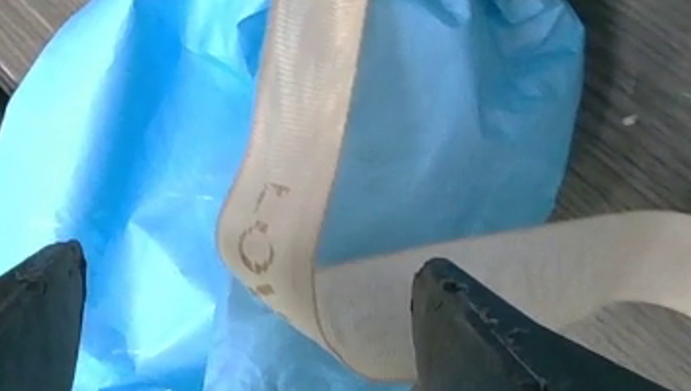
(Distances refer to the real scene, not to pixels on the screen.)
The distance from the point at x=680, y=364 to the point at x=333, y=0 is 0.126 m.
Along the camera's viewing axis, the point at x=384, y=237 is 0.163 m out.
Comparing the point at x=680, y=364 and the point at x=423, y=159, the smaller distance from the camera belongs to the point at x=423, y=159.
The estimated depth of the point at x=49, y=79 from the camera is 0.207 m.
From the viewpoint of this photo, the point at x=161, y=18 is 0.199 m away.
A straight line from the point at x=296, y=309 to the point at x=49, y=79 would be 0.099 m long.
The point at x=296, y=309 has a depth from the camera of 0.151 m.
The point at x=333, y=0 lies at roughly 0.149 m from the camera.
